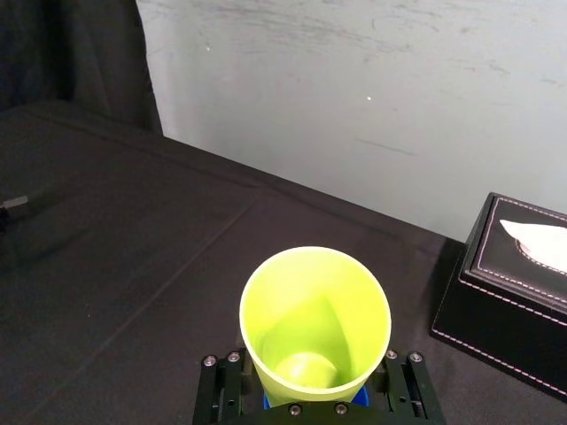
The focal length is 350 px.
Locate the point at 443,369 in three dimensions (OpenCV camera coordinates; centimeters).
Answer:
(14.0, 13.5, 30.9)

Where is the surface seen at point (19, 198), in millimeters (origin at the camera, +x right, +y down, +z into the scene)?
(-245, -18, 316)

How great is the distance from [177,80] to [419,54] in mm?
609

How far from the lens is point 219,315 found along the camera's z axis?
1.142 ft

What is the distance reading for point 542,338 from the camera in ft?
0.870

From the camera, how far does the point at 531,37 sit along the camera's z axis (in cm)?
48.5

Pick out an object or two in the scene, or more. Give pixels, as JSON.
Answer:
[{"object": "yellow-green cup", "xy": [314, 324]}]

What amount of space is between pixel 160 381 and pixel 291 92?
61.7 centimetres

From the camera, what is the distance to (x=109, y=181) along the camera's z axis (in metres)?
0.519

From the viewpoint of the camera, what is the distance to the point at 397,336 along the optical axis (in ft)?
1.095

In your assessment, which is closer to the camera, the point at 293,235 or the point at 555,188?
the point at 293,235

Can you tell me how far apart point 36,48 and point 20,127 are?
0.175 metres

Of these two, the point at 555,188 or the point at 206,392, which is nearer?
the point at 206,392

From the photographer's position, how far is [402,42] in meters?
0.576

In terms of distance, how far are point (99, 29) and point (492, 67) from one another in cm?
76.5

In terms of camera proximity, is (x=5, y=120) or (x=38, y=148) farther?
(x=5, y=120)

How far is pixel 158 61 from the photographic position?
2.962ft

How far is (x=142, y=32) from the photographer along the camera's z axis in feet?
2.462
